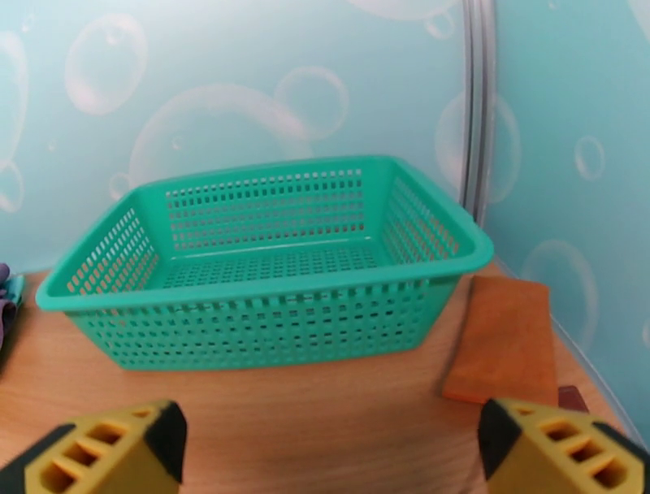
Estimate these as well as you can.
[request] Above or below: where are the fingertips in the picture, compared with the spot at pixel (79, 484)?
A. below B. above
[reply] B
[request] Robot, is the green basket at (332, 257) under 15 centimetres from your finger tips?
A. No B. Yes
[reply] A
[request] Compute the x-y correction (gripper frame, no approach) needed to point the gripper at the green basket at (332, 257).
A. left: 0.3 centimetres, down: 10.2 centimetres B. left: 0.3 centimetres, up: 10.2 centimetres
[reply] A
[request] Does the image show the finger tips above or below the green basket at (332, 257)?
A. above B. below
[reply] B
